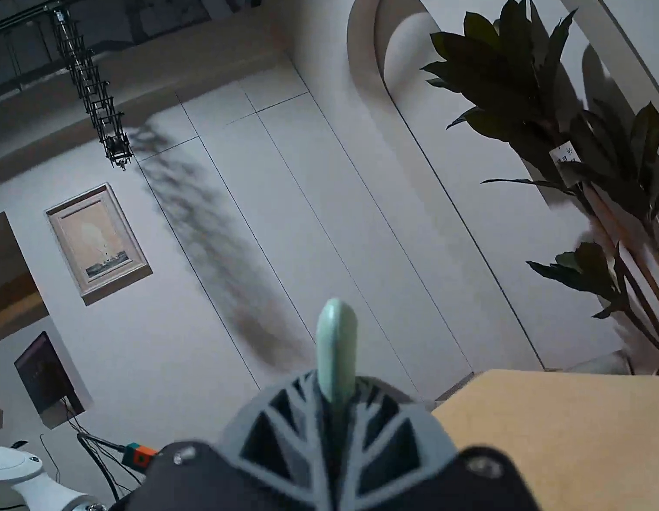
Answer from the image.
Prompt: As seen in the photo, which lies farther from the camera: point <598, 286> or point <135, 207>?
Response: point <135, 207>

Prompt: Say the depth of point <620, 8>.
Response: ~1.17 m

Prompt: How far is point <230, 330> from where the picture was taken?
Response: ~2.32 m

